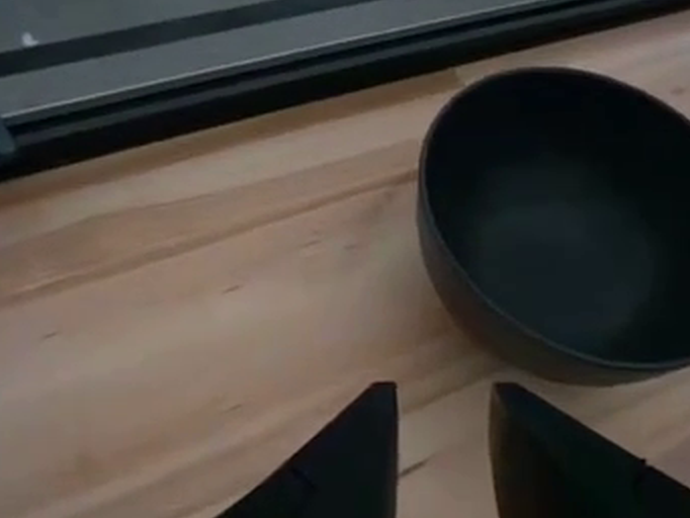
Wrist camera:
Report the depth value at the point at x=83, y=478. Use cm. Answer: The point at x=83, y=478 sits about 25 cm away.
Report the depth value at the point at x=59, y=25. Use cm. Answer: The point at x=59, y=25 sits about 160 cm away.
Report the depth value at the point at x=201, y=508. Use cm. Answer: The point at x=201, y=508 sits about 25 cm away.
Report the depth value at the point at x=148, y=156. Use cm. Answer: The point at x=148, y=156 sits about 34 cm away.
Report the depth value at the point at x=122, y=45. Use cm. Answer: The point at x=122, y=45 sits about 160 cm away.
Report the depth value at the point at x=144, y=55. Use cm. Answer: The point at x=144, y=55 sits about 159 cm away.
